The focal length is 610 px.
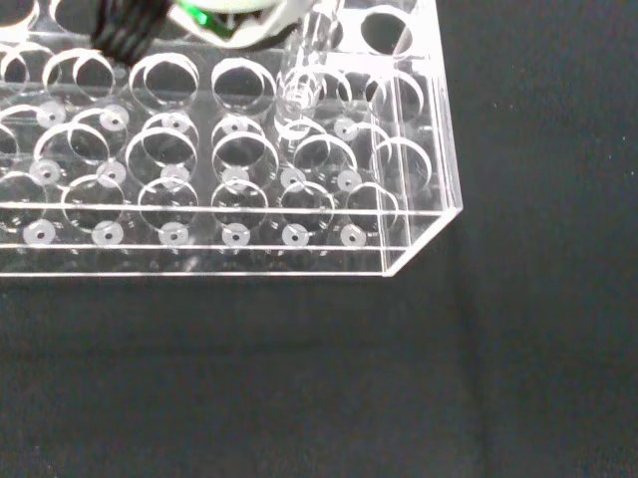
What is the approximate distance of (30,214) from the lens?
228 mm

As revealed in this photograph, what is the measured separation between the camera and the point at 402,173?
0.219m

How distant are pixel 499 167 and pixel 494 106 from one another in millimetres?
33

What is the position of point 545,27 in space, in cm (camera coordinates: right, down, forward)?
(11.5, -10.9, 31.5)

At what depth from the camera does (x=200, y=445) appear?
22.1 centimetres

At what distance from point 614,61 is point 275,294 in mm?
216

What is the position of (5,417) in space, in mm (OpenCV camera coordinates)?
(-109, 62, 212)

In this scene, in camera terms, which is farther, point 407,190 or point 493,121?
point 493,121

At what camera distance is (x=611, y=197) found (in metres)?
0.288

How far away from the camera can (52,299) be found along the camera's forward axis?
22.8cm

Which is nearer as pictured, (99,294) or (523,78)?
(99,294)

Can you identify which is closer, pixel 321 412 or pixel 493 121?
pixel 321 412

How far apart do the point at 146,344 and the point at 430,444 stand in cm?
11.5

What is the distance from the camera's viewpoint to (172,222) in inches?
9.42

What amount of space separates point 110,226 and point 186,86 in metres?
0.072

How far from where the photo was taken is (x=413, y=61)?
213 mm

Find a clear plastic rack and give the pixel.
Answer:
(220, 170)

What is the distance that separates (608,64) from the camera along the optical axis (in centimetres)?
31.4
